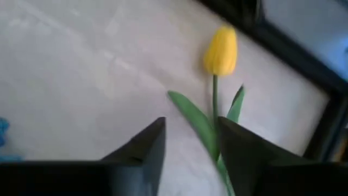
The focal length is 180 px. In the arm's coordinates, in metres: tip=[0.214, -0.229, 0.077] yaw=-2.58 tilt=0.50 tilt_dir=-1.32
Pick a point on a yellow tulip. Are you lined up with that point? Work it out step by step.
Yellow tulip: at (220, 52)
Spot straight below the gripper: (168, 124)
Gap right in the picture ≈ 0.055 m
Gap up in the picture ≈ 0.080 m
Picture right, in the arm's axes = (cos(yaw), sin(yaw)) = (cos(-2.58), sin(-2.58)) = (-0.846, -0.533)
Picture up, in the arm's axes = (-sin(yaw), cos(yaw)) = (0.533, -0.846)
Move = gap right × picture right + gap up × picture up = 0.055 × (-0.846, -0.533) + 0.080 × (0.533, -0.846) = (-0.004, -0.097) m
Goal = tip + move = (0.214, -0.229) + (-0.004, -0.097) = (0.210, -0.326) m
Length of the move = √((-0.004)² + (-0.097)²) = 0.097 m
Lined up (within 0.02 m)? 0.097 ≥ 0.02, so no
